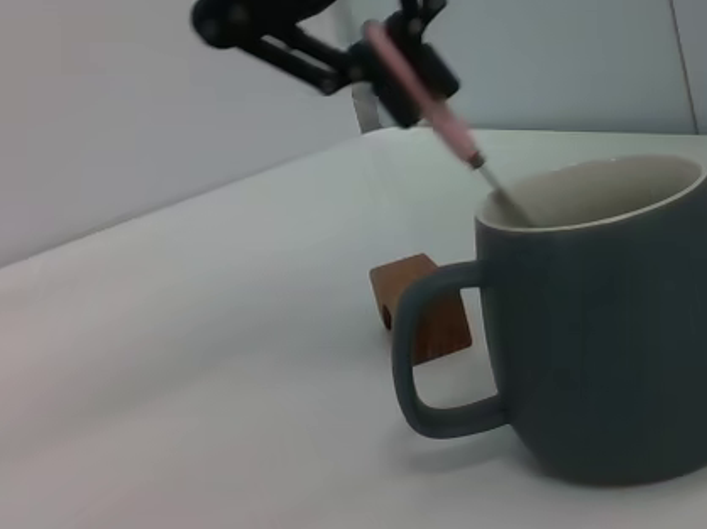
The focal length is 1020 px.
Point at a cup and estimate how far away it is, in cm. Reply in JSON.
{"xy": [623, 316], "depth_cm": 31.1}
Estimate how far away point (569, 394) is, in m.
0.321
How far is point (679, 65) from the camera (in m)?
0.722
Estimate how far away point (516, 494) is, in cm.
33.8
